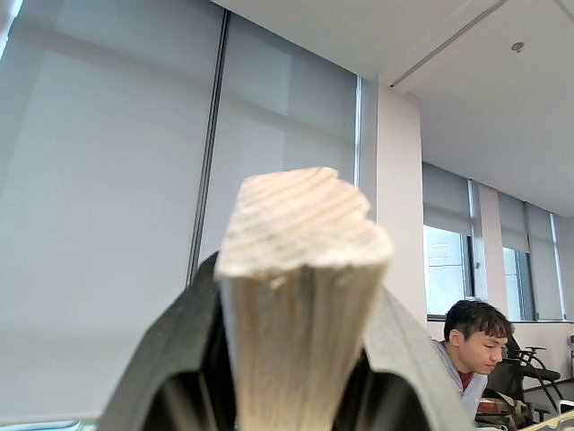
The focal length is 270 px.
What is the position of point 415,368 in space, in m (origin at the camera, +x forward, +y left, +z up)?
(0.056, -0.026, -0.028)

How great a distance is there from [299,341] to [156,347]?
0.103 ft

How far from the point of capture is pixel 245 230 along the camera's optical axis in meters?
0.063

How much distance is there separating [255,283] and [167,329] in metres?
0.027

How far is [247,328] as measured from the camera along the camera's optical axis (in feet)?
0.186

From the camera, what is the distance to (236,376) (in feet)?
0.202

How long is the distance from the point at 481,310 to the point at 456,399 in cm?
118.2

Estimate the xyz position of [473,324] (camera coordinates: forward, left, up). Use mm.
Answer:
(971, -666, -336)

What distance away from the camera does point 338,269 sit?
0.053 m

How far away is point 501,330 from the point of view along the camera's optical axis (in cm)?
95.2

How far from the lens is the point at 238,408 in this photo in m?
0.066

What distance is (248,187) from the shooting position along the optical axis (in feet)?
0.252

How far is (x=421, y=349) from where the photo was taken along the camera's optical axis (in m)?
0.060

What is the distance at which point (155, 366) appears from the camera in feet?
0.184

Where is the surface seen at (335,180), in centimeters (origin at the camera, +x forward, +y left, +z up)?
(7.5, -1.3, 1.4)

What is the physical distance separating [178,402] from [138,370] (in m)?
0.011
